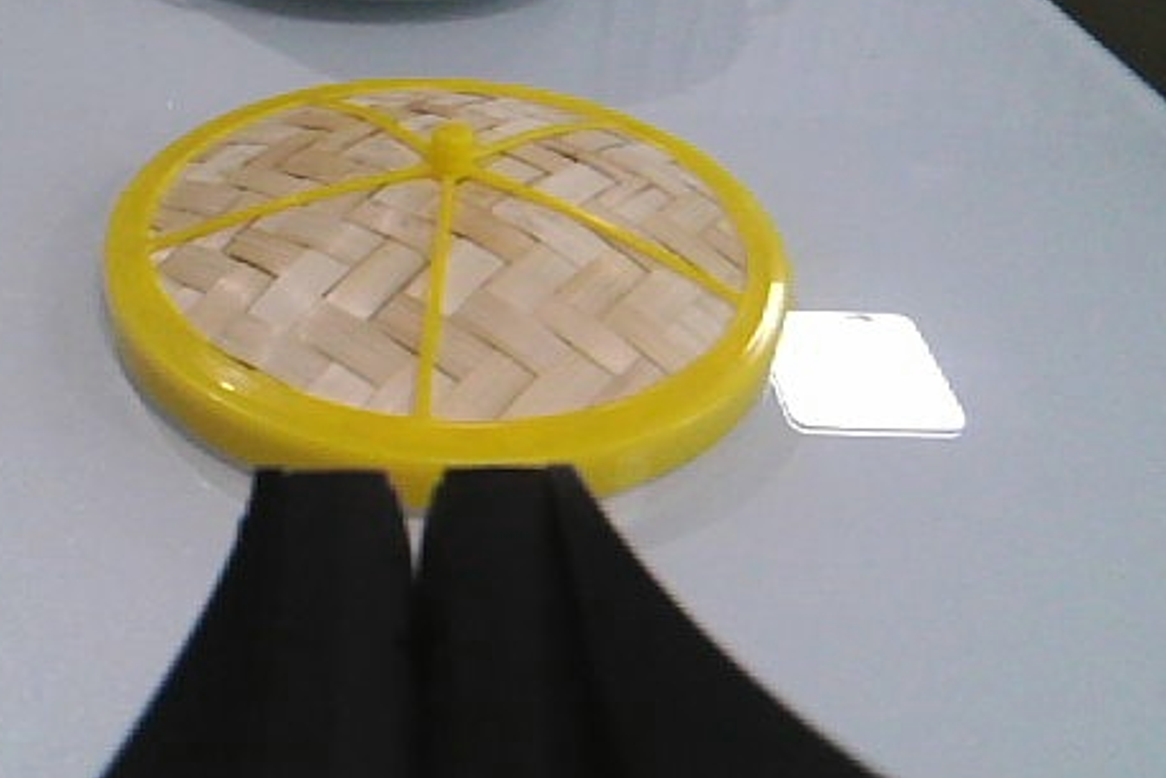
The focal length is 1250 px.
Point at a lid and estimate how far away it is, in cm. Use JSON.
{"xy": [414, 279], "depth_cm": 36.1}
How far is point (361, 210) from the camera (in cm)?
38.5
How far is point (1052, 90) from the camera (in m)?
0.571
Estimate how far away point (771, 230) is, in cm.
41.9
